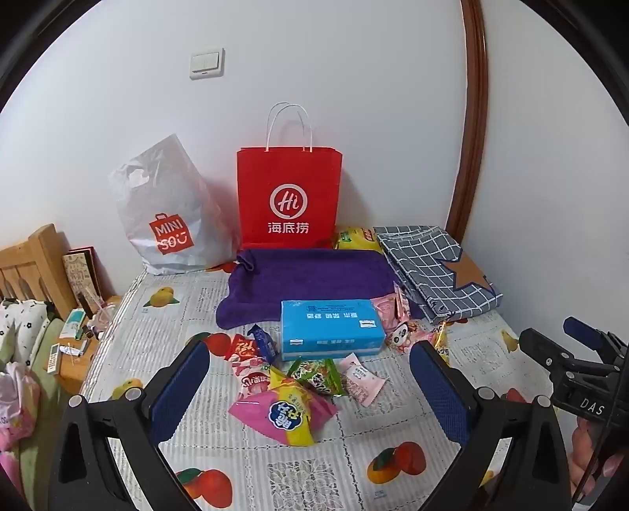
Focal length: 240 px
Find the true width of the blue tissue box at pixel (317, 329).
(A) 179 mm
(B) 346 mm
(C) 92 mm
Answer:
C
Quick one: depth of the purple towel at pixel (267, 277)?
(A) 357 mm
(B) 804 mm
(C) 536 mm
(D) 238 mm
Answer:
C
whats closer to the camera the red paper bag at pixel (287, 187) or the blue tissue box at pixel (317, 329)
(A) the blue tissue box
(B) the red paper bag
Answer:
A
